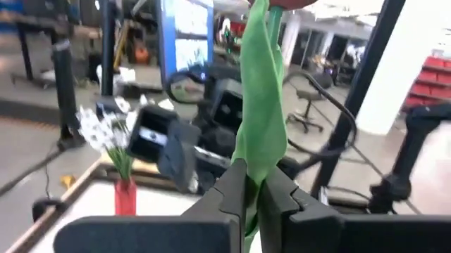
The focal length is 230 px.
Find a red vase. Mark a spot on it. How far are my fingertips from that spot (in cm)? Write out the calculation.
Where the fingertips would meet: at (248, 168), depth ≈ 11.0 cm
Red vase: at (125, 185), depth ≈ 55.9 cm
Forward = object depth − fingertip depth = 55.9 − 11.0 = 44.9 cm
Right of the fingertips ≈ -26.1 cm
Down from the fingertips ≈ 12.2 cm
Total distance = √(forward² + right² + down²) = √(44.9² + (-26.1)² + 12.2²) = 53.3 cm
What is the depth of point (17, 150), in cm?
205.8
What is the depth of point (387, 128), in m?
4.11
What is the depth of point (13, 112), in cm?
261.2
